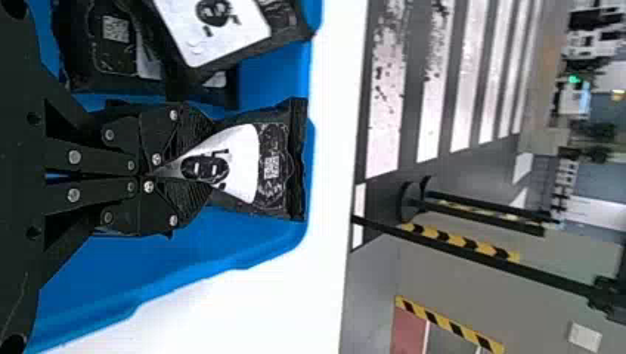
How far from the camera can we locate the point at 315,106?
403 millimetres

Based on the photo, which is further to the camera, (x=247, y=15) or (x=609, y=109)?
(x=609, y=109)

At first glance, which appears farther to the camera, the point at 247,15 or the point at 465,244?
the point at 465,244

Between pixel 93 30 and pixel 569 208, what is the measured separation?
13580 mm

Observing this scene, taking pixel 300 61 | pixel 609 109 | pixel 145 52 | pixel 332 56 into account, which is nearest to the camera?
pixel 145 52

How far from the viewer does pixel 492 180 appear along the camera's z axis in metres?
4.495

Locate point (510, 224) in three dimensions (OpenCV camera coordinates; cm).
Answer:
(123.9, 31.1, 200.0)

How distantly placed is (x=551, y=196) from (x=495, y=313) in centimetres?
1073.9

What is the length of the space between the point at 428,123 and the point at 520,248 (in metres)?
1.101

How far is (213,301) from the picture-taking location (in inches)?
13.21

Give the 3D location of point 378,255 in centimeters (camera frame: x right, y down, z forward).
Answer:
(46.6, 57.4, 228.3)

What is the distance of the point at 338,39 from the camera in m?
0.416

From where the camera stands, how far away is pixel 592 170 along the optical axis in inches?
403.47

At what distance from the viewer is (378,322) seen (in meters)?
2.500

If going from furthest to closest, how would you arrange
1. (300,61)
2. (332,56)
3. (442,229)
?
1. (442,229)
2. (332,56)
3. (300,61)

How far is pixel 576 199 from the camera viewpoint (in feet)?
34.301

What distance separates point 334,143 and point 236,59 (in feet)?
0.780

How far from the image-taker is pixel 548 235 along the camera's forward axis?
229.4 cm

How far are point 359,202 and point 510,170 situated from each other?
452.1cm

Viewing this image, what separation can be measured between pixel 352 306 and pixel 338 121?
195.0cm

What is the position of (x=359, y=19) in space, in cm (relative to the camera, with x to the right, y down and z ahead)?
(6.4, -21.8, 44.4)

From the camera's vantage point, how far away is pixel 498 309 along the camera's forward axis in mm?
2101

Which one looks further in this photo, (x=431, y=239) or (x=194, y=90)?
(x=431, y=239)
